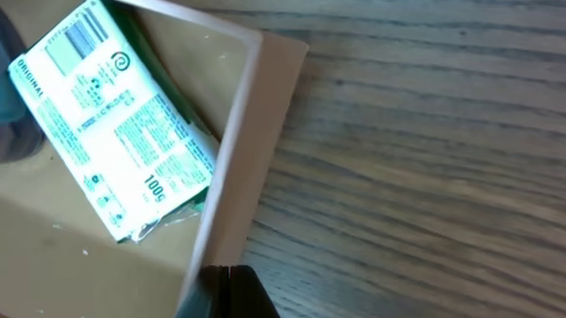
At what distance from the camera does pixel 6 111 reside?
169mm

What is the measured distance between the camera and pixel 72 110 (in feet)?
0.533

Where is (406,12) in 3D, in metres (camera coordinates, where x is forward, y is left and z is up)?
(0.167, -0.045, 0.054)

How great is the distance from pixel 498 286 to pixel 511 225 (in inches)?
1.00

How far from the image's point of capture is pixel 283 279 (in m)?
0.198

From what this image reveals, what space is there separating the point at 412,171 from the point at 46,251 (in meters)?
0.176

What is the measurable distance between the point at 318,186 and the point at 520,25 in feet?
0.305

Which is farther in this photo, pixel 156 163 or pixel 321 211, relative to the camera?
pixel 321 211

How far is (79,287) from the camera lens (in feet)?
0.693

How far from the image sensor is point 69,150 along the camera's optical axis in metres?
0.166

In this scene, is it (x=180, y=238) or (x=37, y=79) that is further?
(x=180, y=238)

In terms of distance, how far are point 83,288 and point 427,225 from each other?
16.2 cm

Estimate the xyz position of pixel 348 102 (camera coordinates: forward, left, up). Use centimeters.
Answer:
(17.7, -2.5, 2.3)

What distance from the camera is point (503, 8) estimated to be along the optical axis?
0.536 ft

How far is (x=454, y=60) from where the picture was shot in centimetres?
16.9

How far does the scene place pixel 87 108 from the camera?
0.162 m

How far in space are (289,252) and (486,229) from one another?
77 millimetres

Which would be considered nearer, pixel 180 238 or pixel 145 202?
pixel 145 202

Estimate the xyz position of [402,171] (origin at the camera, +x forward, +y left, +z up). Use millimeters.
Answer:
(181, -46, -4)

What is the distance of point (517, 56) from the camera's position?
16.7 cm

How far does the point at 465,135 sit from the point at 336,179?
5.0cm
